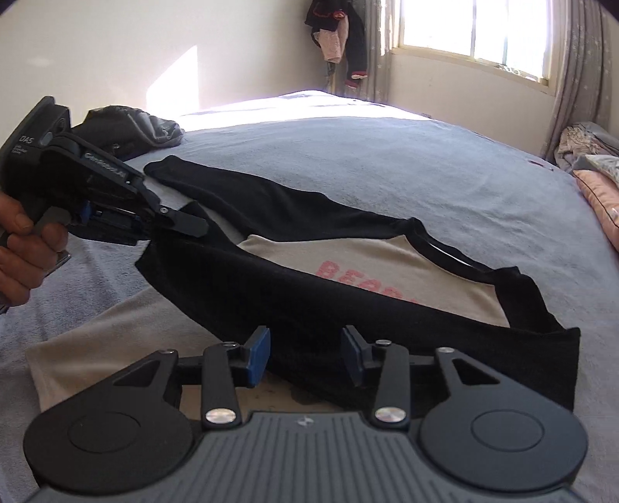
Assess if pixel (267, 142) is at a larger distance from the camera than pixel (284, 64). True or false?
False.
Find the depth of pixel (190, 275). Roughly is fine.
20 centimetres.
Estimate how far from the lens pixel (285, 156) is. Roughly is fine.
59 centimetres.
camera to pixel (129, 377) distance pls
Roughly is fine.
7 centimetres.
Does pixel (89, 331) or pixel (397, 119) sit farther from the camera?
Pixel (397, 119).
